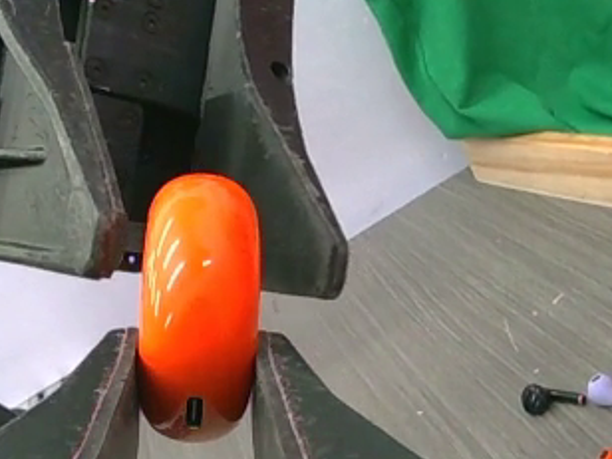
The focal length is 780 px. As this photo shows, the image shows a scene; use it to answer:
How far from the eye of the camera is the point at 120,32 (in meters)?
0.219

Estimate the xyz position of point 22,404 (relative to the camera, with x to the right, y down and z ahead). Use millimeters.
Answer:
(-293, 182, 777)

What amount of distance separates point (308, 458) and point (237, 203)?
0.182 ft

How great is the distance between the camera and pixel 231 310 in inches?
4.83

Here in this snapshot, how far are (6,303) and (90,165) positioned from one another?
65.2cm

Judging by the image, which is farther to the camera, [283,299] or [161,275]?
[283,299]

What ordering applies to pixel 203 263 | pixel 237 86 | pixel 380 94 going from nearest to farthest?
pixel 203 263 → pixel 237 86 → pixel 380 94

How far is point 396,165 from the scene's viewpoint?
78.6cm

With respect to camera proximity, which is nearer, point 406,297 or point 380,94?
point 406,297

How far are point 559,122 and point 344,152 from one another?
0.218 m

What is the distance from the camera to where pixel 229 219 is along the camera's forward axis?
0.417 ft

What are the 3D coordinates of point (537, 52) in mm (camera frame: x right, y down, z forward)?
(179, -138, 641)

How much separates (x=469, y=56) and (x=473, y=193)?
129 mm

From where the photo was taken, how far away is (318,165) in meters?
0.768

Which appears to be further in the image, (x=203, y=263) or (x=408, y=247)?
(x=408, y=247)

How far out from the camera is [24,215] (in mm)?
165

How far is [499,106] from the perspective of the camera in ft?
2.055

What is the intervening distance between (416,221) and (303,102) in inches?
6.09

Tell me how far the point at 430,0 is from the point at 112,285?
0.397 meters

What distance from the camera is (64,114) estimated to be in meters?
0.155

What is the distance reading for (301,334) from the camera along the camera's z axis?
63.7cm

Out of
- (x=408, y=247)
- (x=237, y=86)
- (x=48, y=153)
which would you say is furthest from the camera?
(x=408, y=247)

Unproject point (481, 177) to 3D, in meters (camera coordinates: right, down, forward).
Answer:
(0.150, -0.044, 0.702)
